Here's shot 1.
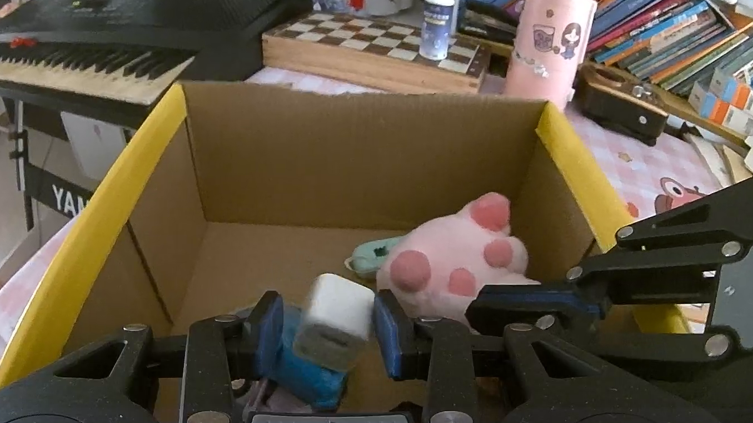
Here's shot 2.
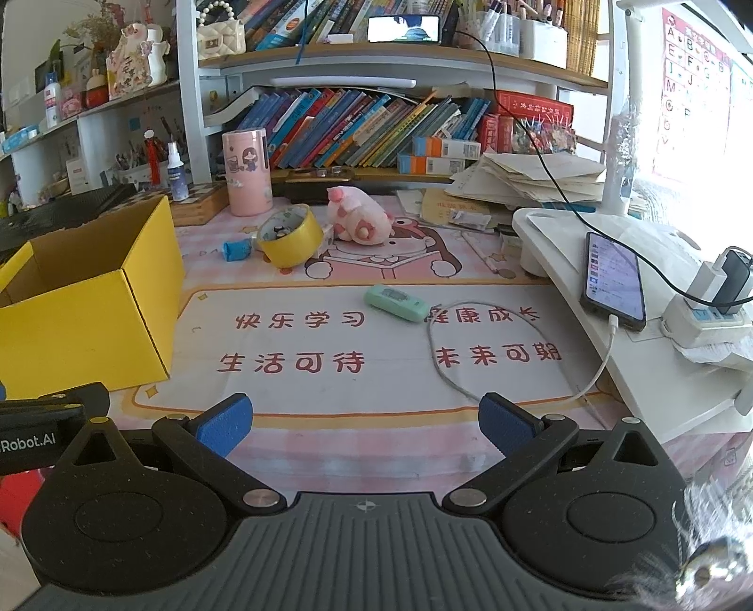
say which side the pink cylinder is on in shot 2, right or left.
Left.
